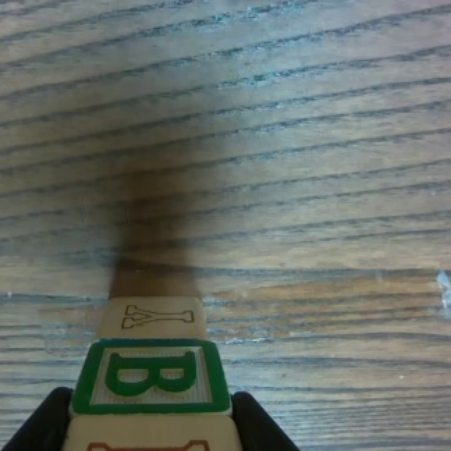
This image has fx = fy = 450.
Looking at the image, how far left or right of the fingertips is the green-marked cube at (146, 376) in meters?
Left: 0.004 m.
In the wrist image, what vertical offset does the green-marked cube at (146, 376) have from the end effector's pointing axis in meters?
Up: 0.009 m.
